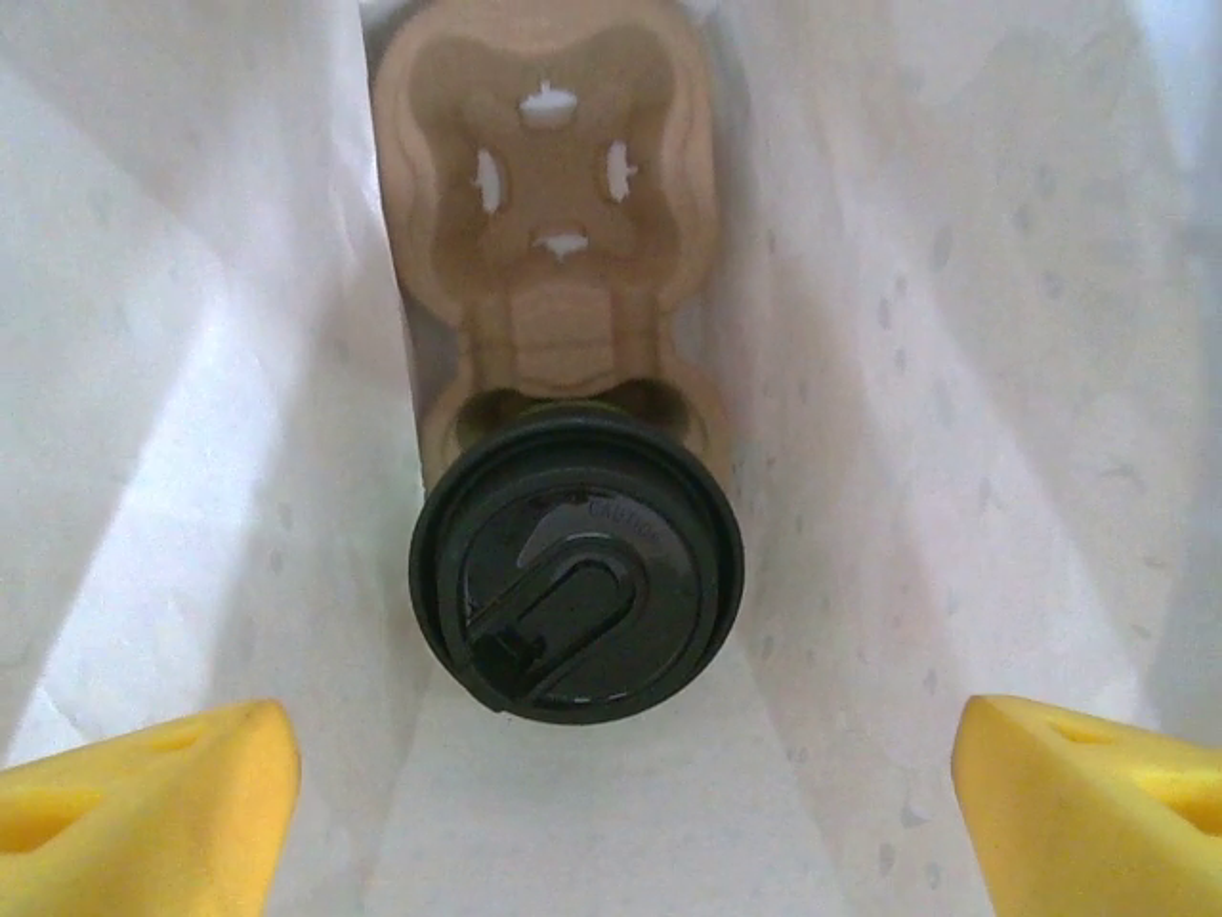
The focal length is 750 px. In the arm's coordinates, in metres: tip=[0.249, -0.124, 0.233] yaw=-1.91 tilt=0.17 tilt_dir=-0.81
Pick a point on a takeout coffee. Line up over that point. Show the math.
Takeout coffee: at (575, 570)
Going straight down, the gripper lands at: (592, 489)
Gap right in the image: about -0.004 m
Gap up in the image: about -0.021 m
Image right, in the arm's axes = (cos(yaw), sin(yaw)) = (cos(-1.91), sin(-1.91)) = (-0.333, -0.943)
Image up, in the arm's axes = (-sin(yaw), cos(yaw)) = (0.943, -0.333)
Move = gap right * image right + gap up * image up = -0.004 * (-0.333, -0.943) + (-0.021) * (0.943, -0.333) = (-0.018, 0.011) m
Target = tip + move = (0.249, -0.124) + (-0.018, 0.011) = (0.231, -0.113) m
Distance to move = sqrt((-0.018)^2 + 0.011^2) = 0.021 m
Lined up already (within 0.02 m)? 0.021 >= 0.02, so no
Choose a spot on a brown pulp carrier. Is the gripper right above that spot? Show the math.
Brown pulp carrier: at (548, 172)
Going straight down, the gripper lands at: (592, 489)
Gap right in the image: about -0.008 m
Gap up in the image: about 0.081 m
Image right, in the arm's axes = (cos(yaw), sin(yaw)) = (cos(-1.91), sin(-1.91)) = (-0.333, -0.943)
Image up, in the arm's axes = (-sin(yaw), cos(yaw)) = (0.943, -0.333)
Move = gap right * image right + gap up * image up = -0.008 * (-0.333, -0.943) + 0.081 * (0.943, -0.333) = (0.079, -0.019) m
Target = tip + move = (0.249, -0.124) + (0.079, -0.019) = (0.328, -0.143) m
Distance to move = sqrt(0.079^2 + (-0.019)^2) = 0.081 m
Lined up (within 0.02 m)? 0.081 >= 0.02, so no
